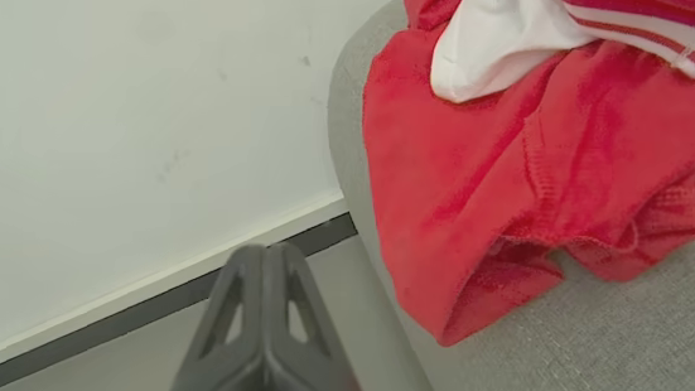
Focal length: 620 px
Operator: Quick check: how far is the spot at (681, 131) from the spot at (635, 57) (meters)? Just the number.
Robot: 0.050
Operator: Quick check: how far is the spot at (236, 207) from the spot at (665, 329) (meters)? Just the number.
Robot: 0.591
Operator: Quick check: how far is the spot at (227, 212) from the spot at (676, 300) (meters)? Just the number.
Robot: 0.596
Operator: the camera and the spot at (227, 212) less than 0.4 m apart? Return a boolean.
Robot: False
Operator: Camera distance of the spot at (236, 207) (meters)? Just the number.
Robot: 0.763
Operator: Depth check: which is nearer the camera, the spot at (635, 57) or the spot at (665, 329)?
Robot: spot at (665, 329)
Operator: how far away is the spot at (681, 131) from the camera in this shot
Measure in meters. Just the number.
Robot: 0.234
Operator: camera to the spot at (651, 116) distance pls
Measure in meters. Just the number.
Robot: 0.243
